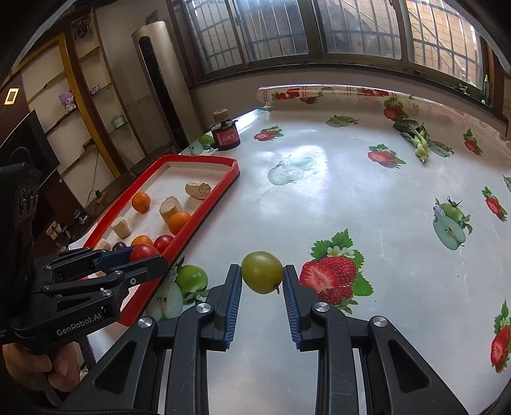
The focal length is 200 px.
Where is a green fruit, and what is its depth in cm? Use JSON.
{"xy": [262, 276], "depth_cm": 11.2}
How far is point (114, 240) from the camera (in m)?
0.28
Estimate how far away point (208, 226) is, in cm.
26.5
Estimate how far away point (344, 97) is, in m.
0.41
